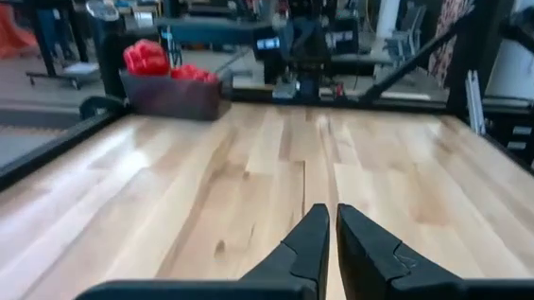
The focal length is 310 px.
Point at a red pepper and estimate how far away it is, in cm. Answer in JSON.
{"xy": [146, 59], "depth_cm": 56.2}
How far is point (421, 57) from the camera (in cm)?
68.4
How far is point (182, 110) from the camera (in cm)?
58.6
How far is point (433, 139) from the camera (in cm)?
59.2
